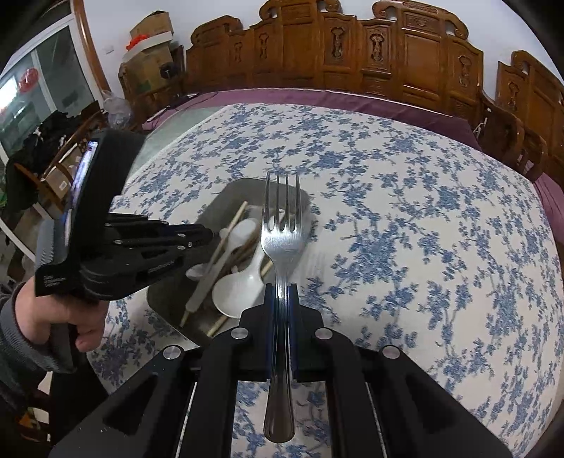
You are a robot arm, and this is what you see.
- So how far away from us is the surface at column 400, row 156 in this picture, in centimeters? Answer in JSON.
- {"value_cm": 36.4}
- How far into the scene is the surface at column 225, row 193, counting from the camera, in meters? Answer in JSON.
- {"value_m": 0.289}
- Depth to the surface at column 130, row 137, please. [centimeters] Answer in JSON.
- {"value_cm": 9.2}
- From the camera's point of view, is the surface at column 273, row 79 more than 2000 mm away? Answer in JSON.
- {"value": false}
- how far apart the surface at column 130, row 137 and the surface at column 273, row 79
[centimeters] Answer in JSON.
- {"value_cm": 139.6}
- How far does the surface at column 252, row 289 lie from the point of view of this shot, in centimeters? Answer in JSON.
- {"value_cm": 22.1}
